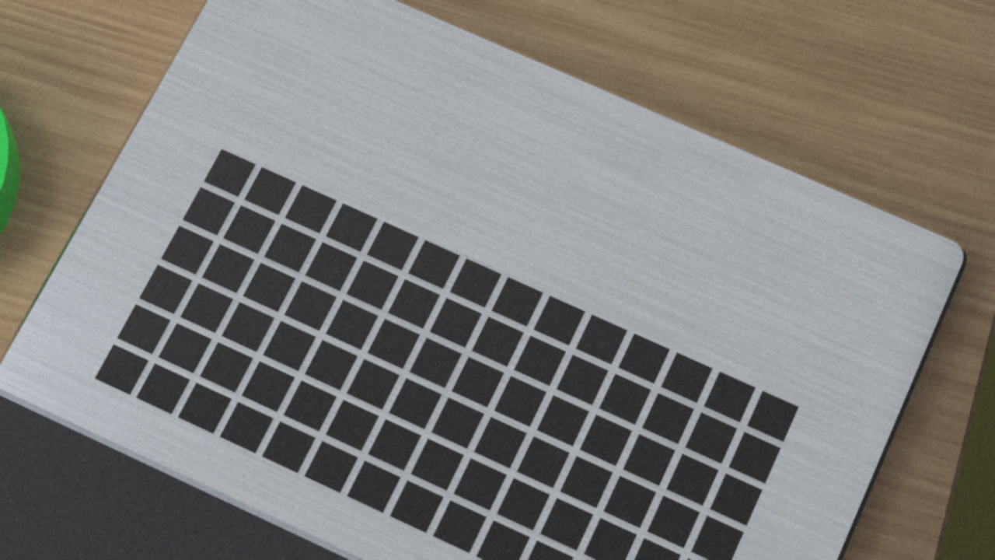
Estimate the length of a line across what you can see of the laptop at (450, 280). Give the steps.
True span ≈ 37.7 cm
Edge pixels: (45, 280), (959, 280)
Span in pixels = 959 − 45 = 914 px
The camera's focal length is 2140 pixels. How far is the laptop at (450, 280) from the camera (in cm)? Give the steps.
Depth = focal length × true span / span in pixels = 2140 × 37.7 / 914 = 88.3 cm
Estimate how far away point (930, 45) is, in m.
0.934
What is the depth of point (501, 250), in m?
0.888
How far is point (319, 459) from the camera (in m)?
0.858
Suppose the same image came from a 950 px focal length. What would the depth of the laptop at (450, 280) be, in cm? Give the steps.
Depth = focal length × true span / span in pixels = 950 × 37.7 / 914 = 39.2 cm
